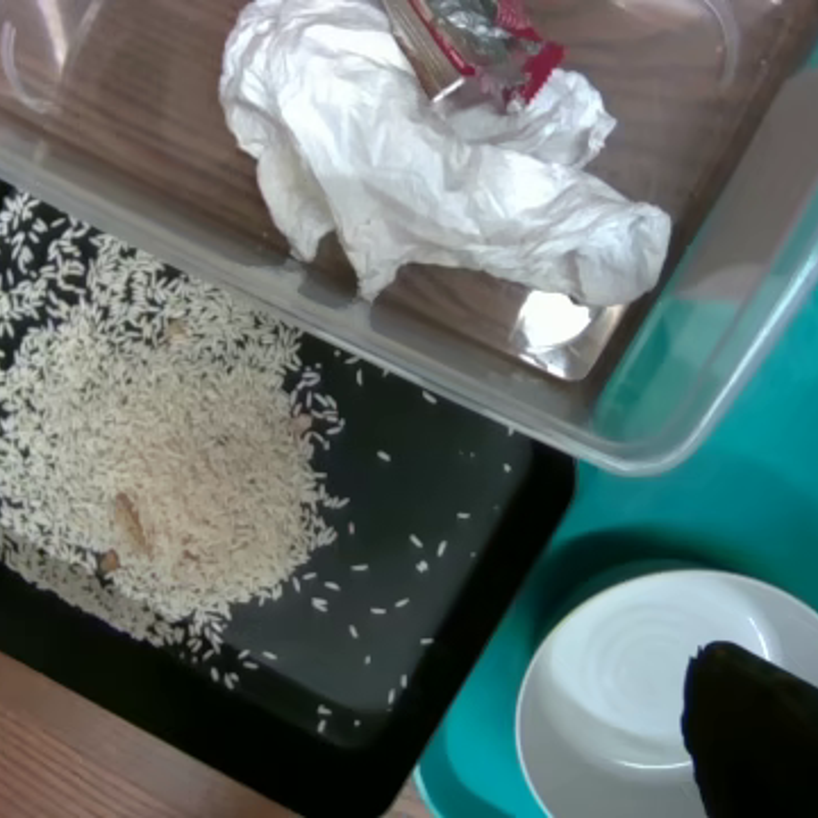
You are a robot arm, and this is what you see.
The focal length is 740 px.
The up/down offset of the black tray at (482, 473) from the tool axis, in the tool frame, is 8.4 centimetres down.
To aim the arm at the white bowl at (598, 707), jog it 10.7 centimetres right and 16.9 centimetres down.
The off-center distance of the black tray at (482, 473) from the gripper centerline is 6.0 centimetres right.
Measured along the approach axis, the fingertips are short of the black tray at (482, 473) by 19.0 centimetres.
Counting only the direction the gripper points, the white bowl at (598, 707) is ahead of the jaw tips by 14.6 centimetres.
